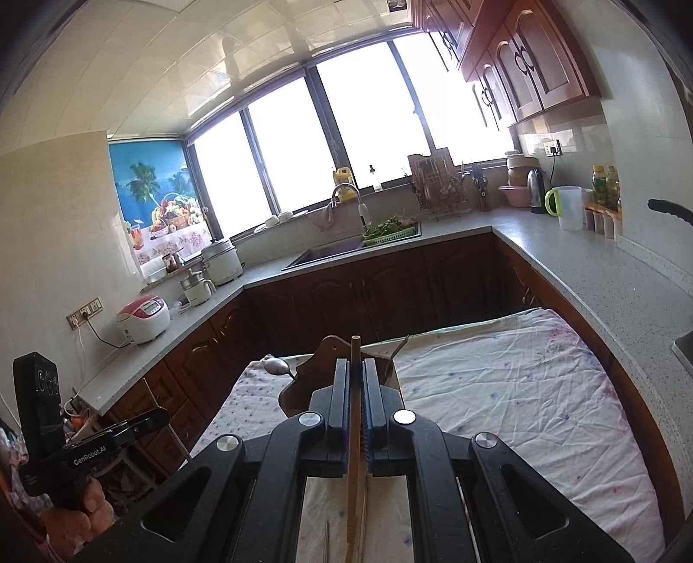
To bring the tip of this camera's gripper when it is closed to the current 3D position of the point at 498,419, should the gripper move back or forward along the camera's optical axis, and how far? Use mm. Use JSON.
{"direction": "forward", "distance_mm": 192}

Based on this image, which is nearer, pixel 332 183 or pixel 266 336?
pixel 266 336

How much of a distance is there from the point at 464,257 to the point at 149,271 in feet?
6.339

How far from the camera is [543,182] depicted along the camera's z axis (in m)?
0.948

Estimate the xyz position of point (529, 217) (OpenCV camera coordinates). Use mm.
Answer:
(841, -377, 1019)

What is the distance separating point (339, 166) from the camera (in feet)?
5.932

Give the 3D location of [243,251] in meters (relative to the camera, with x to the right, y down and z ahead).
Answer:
(-0.918, -0.386, 2.112)

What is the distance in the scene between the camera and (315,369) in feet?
1.183

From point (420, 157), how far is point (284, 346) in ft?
4.793

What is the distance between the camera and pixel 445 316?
1342 millimetres

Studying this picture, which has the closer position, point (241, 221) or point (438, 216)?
point (438, 216)

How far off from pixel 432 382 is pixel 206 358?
115.9 cm

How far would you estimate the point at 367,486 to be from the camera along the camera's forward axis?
0.300 meters

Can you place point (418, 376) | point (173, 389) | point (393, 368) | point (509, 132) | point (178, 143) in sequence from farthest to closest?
point (178, 143), point (509, 132), point (173, 389), point (418, 376), point (393, 368)

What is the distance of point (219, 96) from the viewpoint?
62.22 inches

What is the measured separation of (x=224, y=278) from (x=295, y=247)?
1.907 feet

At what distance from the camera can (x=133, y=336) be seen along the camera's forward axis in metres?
1.047

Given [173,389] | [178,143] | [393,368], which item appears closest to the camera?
[393,368]

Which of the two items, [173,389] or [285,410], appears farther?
[173,389]

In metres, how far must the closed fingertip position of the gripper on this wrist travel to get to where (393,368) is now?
0.209

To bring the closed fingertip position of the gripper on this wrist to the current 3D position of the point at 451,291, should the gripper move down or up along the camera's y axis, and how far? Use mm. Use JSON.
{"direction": "up", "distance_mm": 67}

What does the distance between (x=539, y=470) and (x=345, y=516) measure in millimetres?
256

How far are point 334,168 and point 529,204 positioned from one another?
1370mm

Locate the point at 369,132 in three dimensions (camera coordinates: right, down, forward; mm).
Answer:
(124, -1195, 1674)

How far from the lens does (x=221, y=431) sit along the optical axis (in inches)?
18.59

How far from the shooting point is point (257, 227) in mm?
2131

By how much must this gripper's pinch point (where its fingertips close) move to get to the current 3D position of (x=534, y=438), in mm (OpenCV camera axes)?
(249, 157, 135)
